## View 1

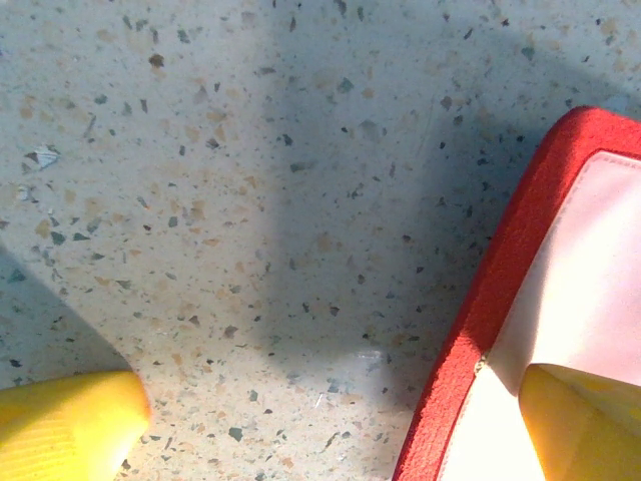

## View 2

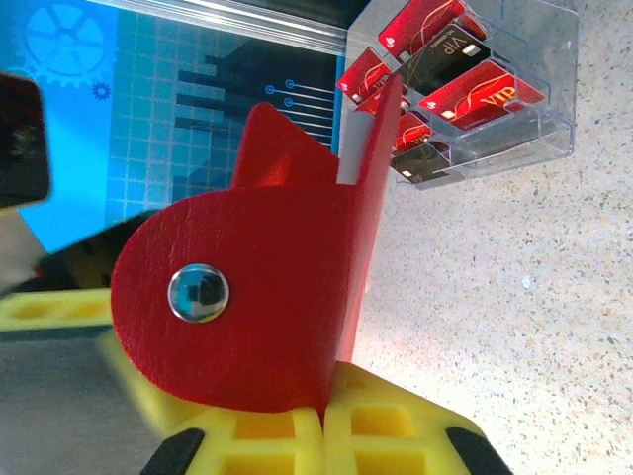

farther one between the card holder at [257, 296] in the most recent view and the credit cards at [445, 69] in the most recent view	credit cards
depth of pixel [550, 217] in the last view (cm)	28.7
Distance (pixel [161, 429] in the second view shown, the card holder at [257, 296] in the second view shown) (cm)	3.0
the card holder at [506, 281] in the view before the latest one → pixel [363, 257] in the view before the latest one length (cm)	3.1
